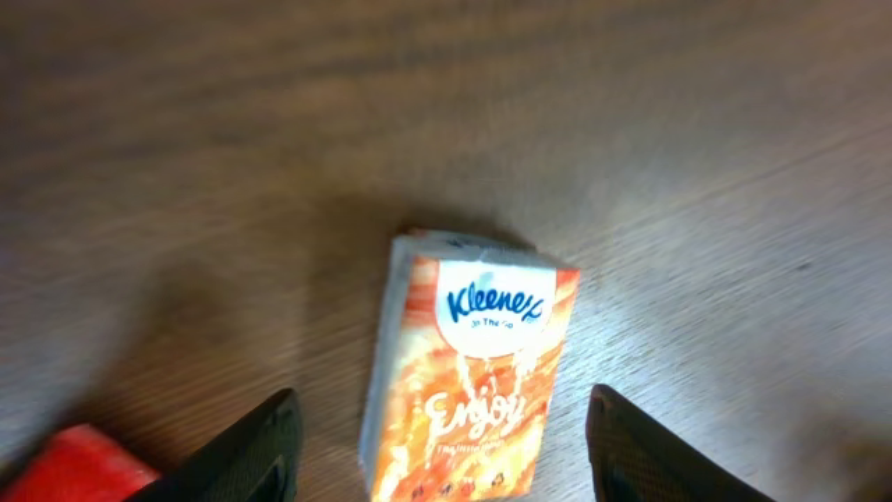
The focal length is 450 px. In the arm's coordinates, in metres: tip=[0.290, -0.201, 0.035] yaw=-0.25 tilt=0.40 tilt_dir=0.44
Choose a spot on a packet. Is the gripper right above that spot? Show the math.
Packet: pixel (478, 294)
Spot straight below the gripper: (420, 372)
Gap right in the picture ≈ 0.015 m
Gap up in the picture ≈ 0.018 m
Picture right, in the arm's axes = (cos(yaw), sin(yaw)) = (cos(-0.25), sin(-0.25)) = (0.969, -0.247)
Picture up, in the arm's axes = (-sin(yaw), cos(yaw)) = (0.247, 0.969)
Move = gap right · picture right + gap up · picture up = 0.015 · (0.969, -0.247) + 0.018 · (0.247, 0.969) = (0.019, 0.014) m
New position = tip + move = (0.290, -0.201) + (0.019, 0.014) = (0.309, -0.187) m
Distance to move = √(0.019² + 0.014²) = 0.024 m
Lined up (within 0.02 m)? 0.024 ≥ 0.02, so no
